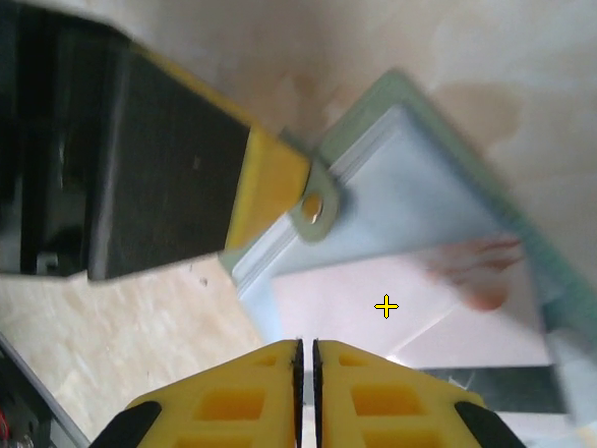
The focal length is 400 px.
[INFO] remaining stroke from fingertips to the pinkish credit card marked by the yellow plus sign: 4.0 cm
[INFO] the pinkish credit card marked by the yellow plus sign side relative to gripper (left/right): right
